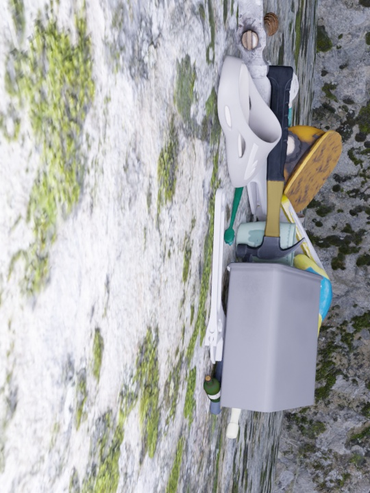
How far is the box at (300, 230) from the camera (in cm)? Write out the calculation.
Edges: (282, 197), (320, 269)
Physical span ≈ 17.1 cm
Span in pixels = √((320 − 282)² + (269 − 197)²) = 81 px
Focal length ≈ 630 px
Depth = focal length × physical span / span in pixels = 630 × 17.1 / 81 = 133.0 cm
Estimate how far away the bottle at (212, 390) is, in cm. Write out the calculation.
Edges: (211, 376), (211, 401)
Physical span ≈ 3.8 cm
Span in pixels = 401 − 376 = 25 px
Depth = focal length × physical span / span in pixels = 630 × 3.8 / 25 = 95.8 cm
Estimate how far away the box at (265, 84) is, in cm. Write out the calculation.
Edges: (252, 80), (298, 80)
Physical span ≈ 8.5 cm
Span in pixels = 298 − 252 = 46 px
Depth = focal length × physical span / span in pixels = 630 × 8.5 / 46 = 116.4 cm
